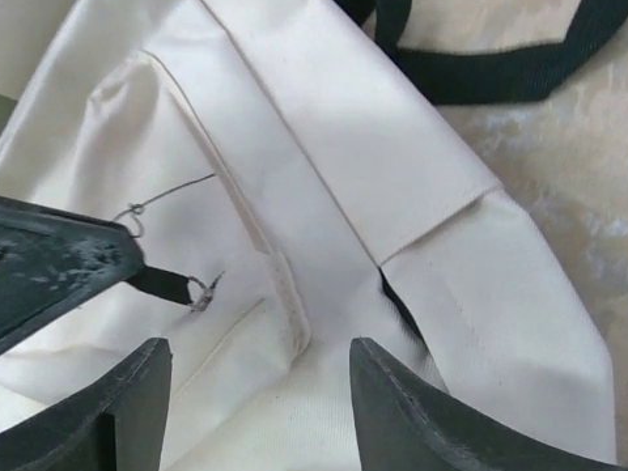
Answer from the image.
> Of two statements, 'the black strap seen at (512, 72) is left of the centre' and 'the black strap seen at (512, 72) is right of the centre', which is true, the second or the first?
The second
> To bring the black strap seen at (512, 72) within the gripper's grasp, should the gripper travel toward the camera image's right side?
Yes
